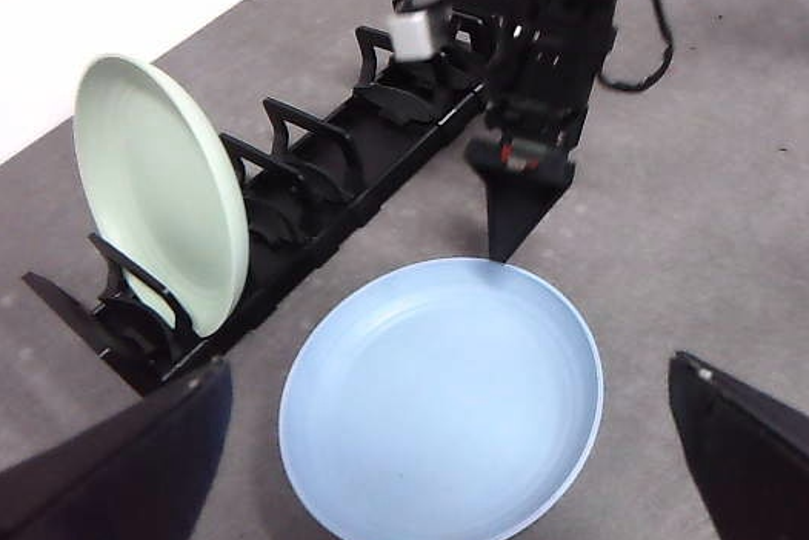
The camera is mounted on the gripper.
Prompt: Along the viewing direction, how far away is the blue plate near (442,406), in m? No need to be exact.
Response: 0.44 m.

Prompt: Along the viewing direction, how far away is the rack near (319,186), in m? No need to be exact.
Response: 0.55 m.

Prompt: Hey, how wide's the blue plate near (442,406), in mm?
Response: 196 mm.

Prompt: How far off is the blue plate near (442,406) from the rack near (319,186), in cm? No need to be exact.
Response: 21 cm.

